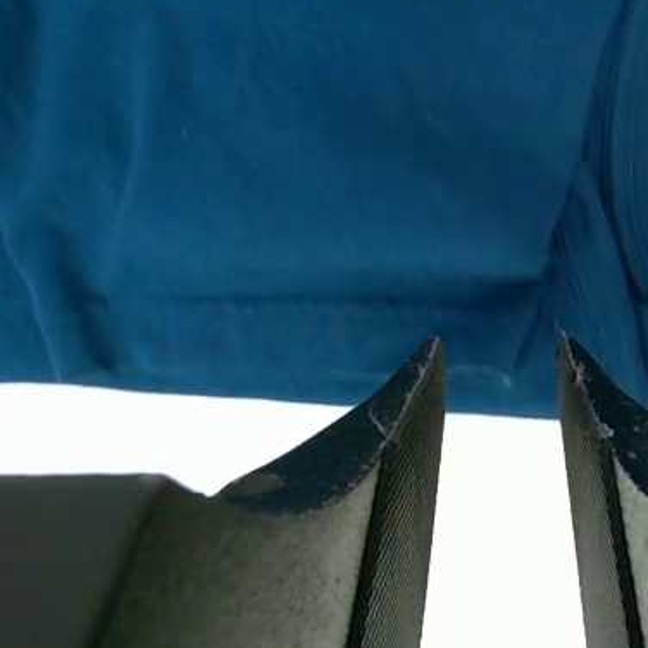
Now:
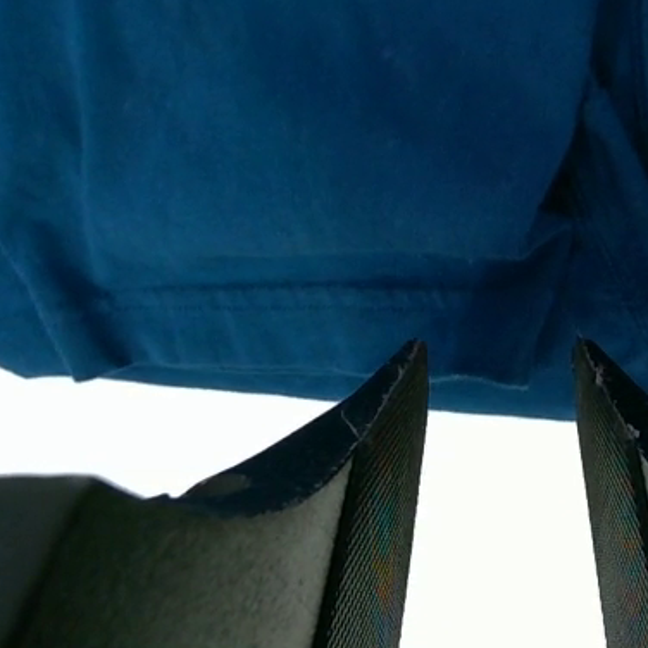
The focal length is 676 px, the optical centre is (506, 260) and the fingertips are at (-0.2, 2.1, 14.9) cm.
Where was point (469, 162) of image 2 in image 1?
[488, 206]
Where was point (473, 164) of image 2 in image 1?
[490, 207]
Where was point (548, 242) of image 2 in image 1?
[542, 268]
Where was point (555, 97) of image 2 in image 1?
[559, 164]
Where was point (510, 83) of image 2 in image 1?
[525, 152]
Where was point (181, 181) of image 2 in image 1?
[235, 202]
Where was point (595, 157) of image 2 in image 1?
[573, 212]
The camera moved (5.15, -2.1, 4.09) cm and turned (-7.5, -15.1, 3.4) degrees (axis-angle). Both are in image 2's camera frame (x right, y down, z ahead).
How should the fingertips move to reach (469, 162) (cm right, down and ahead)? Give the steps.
In image 1: (488, 206)
Lens distortion: small
Without the rotation = (488, 206) rotated by (7.5, 15.1, -3.4) degrees = (665, 108)
Shift in x = 665 - 469 = 196 px
Pixels from centre = 665 - 506 = 159 px
Depth = (focal length * move right - pixels from centre * move ahead) / shift = (676 * 5.15 - 159 * 4.09) / 196 = (3481.4 - 650.31) / 196 = 2831.09 / 196 = 14.4 cm
Right of the camera = (x - centre x) * depth / focal length = (469 - 506) * 14.4 / 676 = -0.8 cm
Down from the camera = (y - centre y) * depth / focal length = (162 - 260) * 14.4 / 676 = -2.1 cm
From the fingertips = (right, down, depth) - fingertips = (-0.8, -2.1, 14.4) - (-0.2, 2.1, 14.9) = (-0.6, -4.2, -0.5) cm
Would closing now pinch that exact spot? no
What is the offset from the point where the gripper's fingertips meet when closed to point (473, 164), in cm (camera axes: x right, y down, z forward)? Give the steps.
In image 1: (490, 207)
Lens distortion: small
Without the rotation = (490, 207) rotated by (7.5, 15.1, -3.4) degrees = (667, 109)
Shift in x = 667 - 473 = 194 px
Pixels from centre = 667 - 506 = 161 px
Depth = (focal length * move right - pixels from centre * move ahead) / shift = (676 * 5.15 - 161 * 4.09) / 194 = (3481.4 - 658.49) / 194 = 2822.91 / 194 = 14.6 cm
Right of the camera = (x - centre x) * depth / focal length = (473 - 506) * 14.6 / 676 = -0.7 cm
Down from the camera = (y - centre y) * depth / focal length = (164 - 260) * 14.6 / 676 = -2.1 cm
From the fingertips = (right, down, depth) - fingertips = (-0.7, -2.1, 14.6) - (-0.2, 2.1, 14.9) = (-0.5, -4.2, -0.3) cm
Would closing now pinch that exact spot? no
